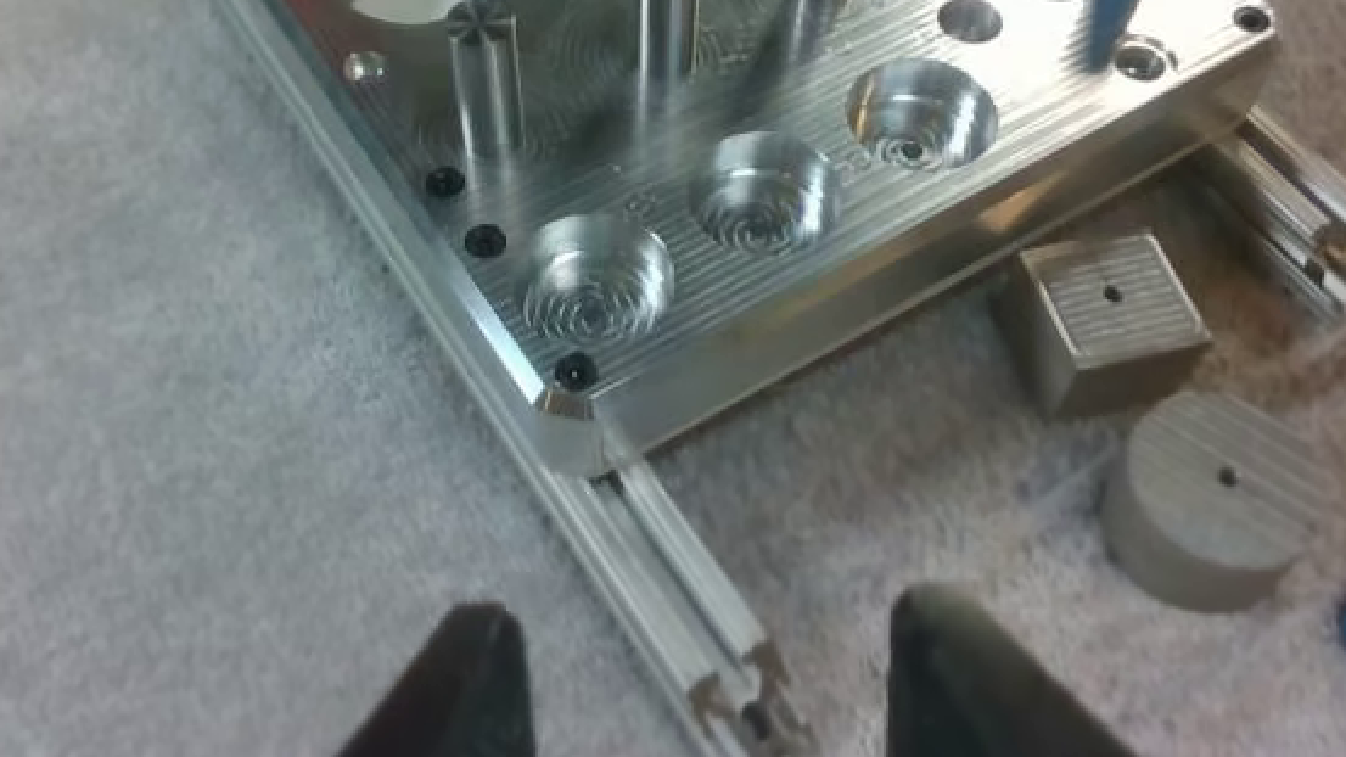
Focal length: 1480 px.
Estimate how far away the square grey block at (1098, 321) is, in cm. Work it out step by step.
True size ≈ 4.7 cm
Edge pixels: (1015, 360), (1181, 284)
Apparent size = √((1181 - 1015)² + (360 - 284)²) = 183 px
Depth = focal length × true size / apparent size = 1480 × 4.7 / 183 = 38.0 cm
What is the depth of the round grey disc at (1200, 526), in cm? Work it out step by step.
True size ≈ 5.2 cm
Edge pixels: (1164, 600), (1258, 411)
Apparent size = √((1258 - 1164)² + (600 - 411)²) = 211 px
Depth = focal length × true size / apparent size = 1480 × 5.2 / 211 = 36.5 cm
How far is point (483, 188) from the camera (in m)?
0.367
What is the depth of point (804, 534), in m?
0.375
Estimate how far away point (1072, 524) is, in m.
0.378
